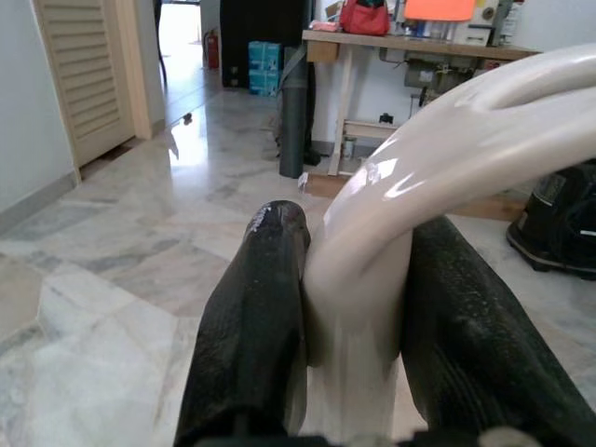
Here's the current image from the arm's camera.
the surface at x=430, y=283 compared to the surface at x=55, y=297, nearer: The surface at x=430, y=283.
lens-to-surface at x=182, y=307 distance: 110.1 centimeters.
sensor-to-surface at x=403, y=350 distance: 7.4 centimeters.
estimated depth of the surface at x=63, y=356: 93.5 centimeters.
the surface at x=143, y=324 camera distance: 103.6 centimeters.
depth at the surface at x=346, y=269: 6.0 centimeters.
